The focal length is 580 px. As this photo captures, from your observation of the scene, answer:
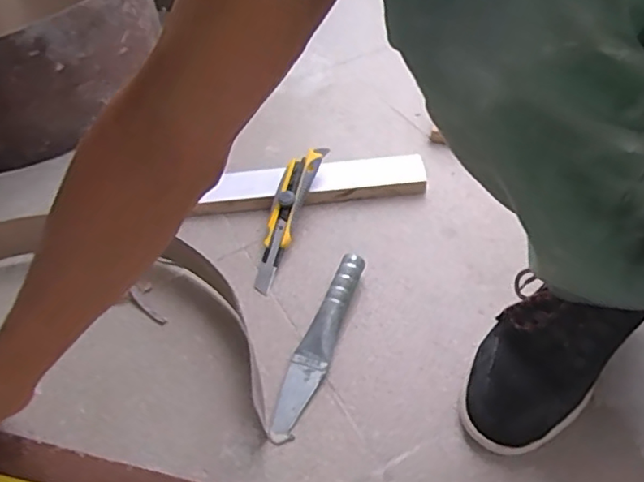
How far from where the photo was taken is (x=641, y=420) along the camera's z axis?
49.2 cm

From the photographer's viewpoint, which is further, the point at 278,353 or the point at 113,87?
the point at 113,87

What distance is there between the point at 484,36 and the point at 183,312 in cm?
49.9

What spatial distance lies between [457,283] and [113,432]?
1.194 ft

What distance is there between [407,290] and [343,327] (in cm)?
8.1

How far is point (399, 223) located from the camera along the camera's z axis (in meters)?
0.682

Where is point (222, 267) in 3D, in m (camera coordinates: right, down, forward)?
(-0.113, 0.030, 0.659)

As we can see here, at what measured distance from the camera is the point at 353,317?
0.592m

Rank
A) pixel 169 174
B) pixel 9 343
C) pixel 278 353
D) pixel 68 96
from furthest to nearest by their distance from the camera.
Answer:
pixel 68 96
pixel 278 353
pixel 9 343
pixel 169 174

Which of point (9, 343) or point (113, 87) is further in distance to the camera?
point (113, 87)

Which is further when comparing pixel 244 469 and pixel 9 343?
pixel 244 469

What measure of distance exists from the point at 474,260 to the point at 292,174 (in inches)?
9.41

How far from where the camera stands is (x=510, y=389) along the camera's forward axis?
0.503 meters

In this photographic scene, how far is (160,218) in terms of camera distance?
36.7 centimetres

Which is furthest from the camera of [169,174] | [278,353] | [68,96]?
[68,96]

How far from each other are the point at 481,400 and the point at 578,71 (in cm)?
38.0

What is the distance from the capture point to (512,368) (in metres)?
0.508

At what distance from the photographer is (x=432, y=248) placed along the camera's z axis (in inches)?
25.68

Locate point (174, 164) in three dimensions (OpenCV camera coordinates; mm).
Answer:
(-84, -44, 331)

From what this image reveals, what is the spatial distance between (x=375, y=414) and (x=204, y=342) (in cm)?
18.8

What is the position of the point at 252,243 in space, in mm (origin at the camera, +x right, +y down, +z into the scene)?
(-81, 3, 679)

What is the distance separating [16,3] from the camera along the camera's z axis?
1.059 metres

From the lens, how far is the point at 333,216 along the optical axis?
699 millimetres
